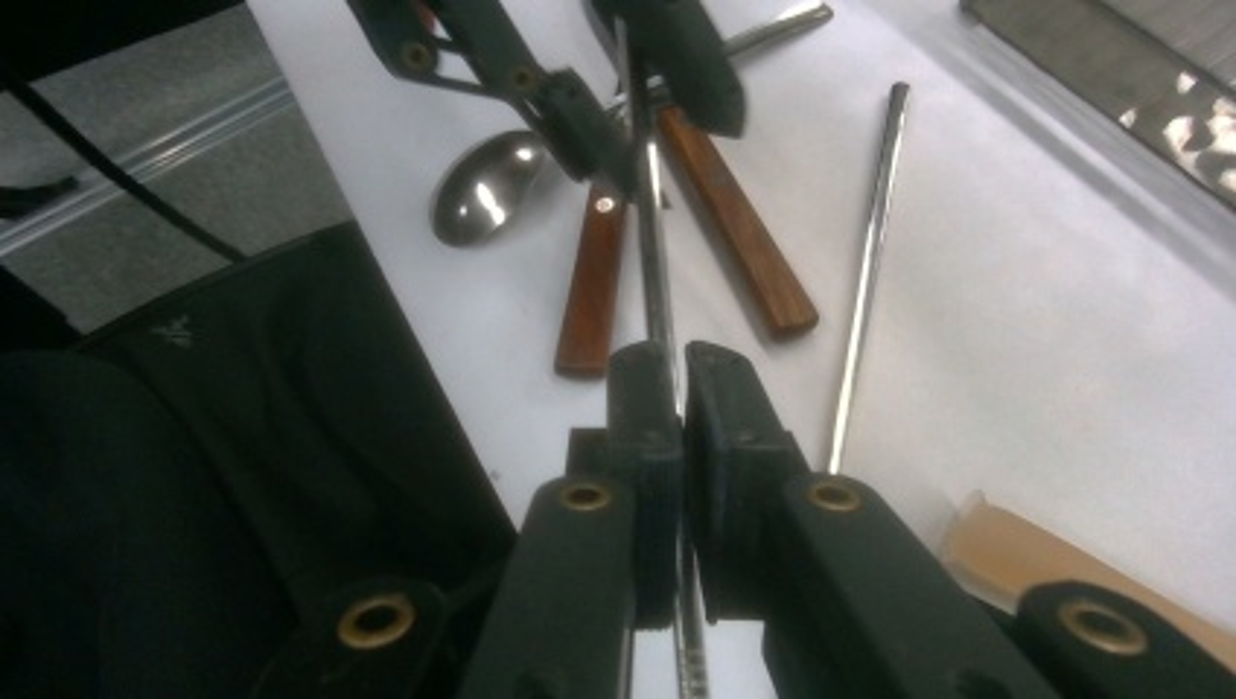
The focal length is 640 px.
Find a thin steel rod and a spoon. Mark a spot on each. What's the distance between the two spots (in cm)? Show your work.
Thin steel rod: pixel (890, 147), depth: about 22.6 cm
Spoon: pixel (488, 182), depth: about 22.6 cm
Difference in the image plane: about 14.4 cm
Depth difference = 22.6 - 22.6 = 0.0 cm
Distance = sqrt(difference in the image plane^2 + depth difference^2) = sqrt(14.4^2 + 0.0^2) = 14.4 cm
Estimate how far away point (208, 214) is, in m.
1.056
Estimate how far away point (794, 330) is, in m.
0.195
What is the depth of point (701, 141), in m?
0.224
